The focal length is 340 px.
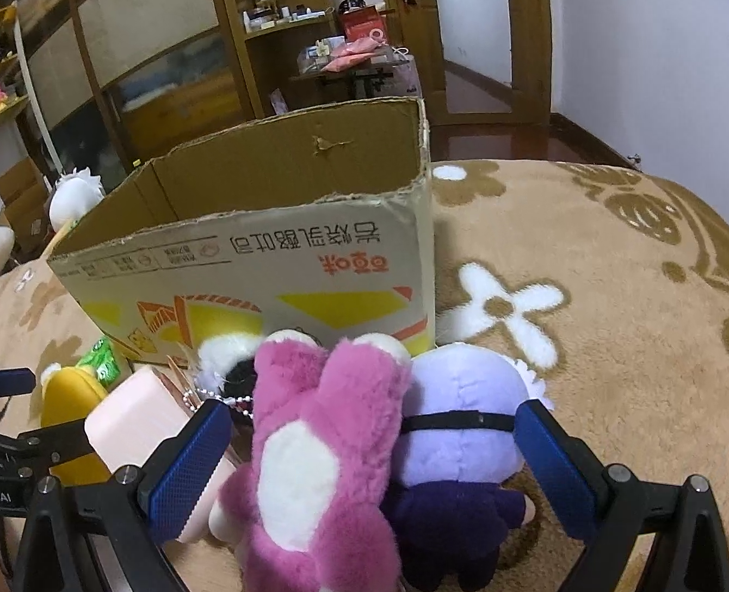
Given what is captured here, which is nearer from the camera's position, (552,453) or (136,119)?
(552,453)

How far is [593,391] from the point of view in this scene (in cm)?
14.0

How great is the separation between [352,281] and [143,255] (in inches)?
3.80

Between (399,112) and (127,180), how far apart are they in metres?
0.226

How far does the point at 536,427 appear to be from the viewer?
86 millimetres

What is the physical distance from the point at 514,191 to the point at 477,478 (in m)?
0.263

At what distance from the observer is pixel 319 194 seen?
0.256 metres

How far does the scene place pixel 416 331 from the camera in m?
0.146

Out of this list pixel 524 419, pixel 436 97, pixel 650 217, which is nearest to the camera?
pixel 524 419

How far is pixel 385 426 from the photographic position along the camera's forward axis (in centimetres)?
9.3

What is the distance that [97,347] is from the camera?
7.78 inches

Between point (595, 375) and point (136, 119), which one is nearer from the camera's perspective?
point (595, 375)

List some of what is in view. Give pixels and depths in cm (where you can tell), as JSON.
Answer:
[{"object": "magenta bear", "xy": [315, 467], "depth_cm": 9.0}, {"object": "yellow plush", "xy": [67, 402]}, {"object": "lilac plush", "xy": [461, 434], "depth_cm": 10.5}, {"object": "doorway", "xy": [482, 26], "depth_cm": 128.3}, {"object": "open cardboard box", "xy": [266, 249], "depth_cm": 11.9}, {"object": "pink block plush", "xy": [135, 423], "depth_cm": 11.7}]

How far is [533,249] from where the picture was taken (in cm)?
22.4

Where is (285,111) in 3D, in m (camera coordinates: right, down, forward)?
(-0.342, -0.798, 1.266)

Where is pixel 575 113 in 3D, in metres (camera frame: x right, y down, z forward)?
(1.148, -1.020, 1.378)

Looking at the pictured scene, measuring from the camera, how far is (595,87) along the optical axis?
111.7cm

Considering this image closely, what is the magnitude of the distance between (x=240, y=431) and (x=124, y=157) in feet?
5.307
